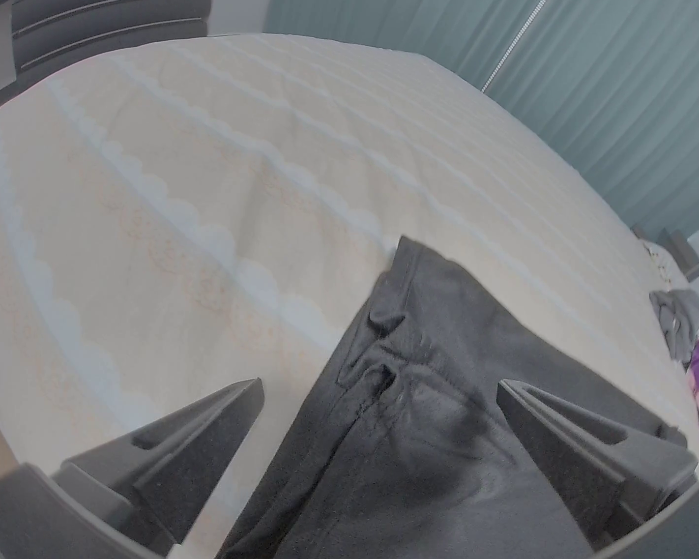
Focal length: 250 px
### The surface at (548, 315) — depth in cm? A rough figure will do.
18

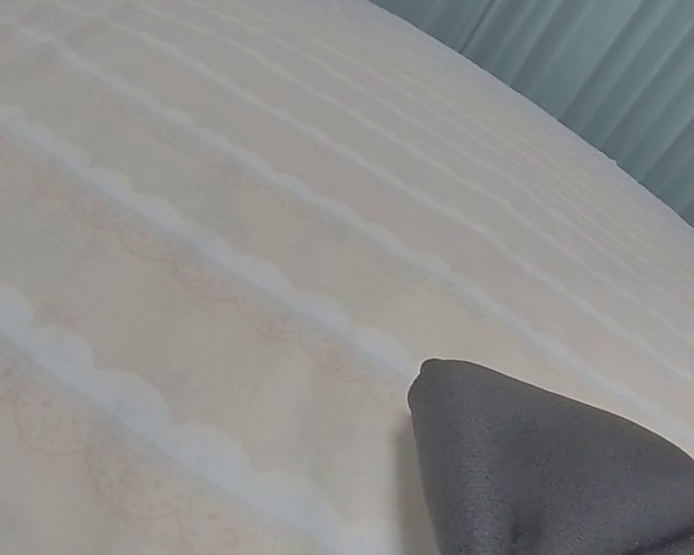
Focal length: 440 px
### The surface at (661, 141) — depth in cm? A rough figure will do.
126

